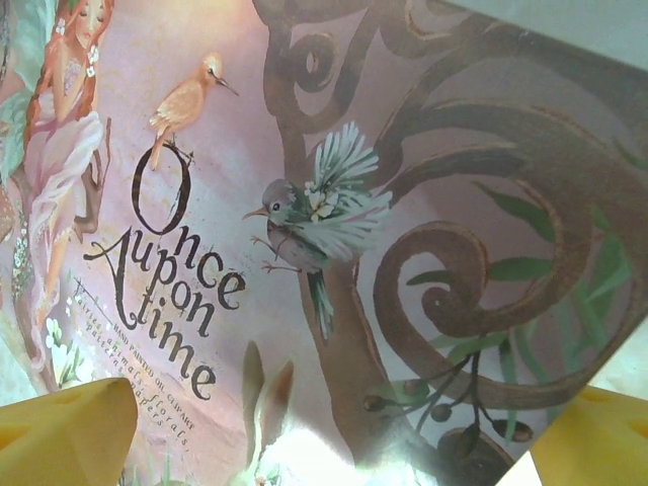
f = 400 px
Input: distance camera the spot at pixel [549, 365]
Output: About 66 millimeters.
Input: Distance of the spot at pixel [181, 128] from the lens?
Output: About 108 millimeters.
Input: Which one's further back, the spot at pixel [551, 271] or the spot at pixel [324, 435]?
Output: The spot at pixel [324, 435].
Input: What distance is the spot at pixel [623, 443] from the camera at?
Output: About 63 millimeters.
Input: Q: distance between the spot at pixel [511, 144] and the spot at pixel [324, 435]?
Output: About 71 millimeters.
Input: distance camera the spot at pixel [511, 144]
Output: About 68 millimeters.
